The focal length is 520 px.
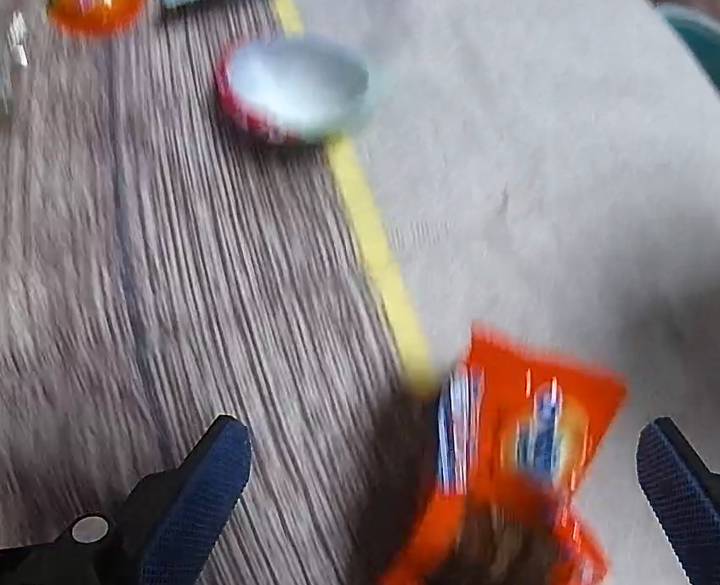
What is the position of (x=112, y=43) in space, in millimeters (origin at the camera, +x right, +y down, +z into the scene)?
(-120, -114, 206)

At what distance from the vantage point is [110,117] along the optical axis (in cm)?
19.2

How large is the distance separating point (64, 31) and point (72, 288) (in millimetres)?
140

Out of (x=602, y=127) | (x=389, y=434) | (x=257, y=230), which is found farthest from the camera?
(x=602, y=127)

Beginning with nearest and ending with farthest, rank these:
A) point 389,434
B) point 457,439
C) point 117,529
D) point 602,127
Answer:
point 117,529 < point 457,439 < point 389,434 < point 602,127

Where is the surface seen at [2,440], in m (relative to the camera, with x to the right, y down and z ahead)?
(-0.121, 0.048, 0.140)

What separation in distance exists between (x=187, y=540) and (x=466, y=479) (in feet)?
0.231

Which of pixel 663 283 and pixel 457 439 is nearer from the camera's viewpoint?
pixel 457 439

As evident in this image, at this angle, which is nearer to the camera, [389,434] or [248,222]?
[389,434]

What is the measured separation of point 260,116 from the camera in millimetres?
177

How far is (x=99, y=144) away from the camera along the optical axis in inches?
7.35

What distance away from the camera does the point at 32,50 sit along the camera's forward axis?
0.199 meters

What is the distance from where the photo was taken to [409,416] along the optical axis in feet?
0.538

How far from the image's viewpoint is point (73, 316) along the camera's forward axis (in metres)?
0.160

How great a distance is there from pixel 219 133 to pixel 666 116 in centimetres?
23.1

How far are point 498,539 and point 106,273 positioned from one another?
15.0cm

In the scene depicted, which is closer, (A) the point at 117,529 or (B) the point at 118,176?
(A) the point at 117,529

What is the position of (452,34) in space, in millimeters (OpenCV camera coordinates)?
(43, -128, 234)

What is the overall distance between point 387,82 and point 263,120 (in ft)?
0.221

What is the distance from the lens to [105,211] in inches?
6.96

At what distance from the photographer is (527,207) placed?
7.90 inches

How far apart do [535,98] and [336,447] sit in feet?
0.593

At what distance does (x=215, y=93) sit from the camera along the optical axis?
0.204 metres
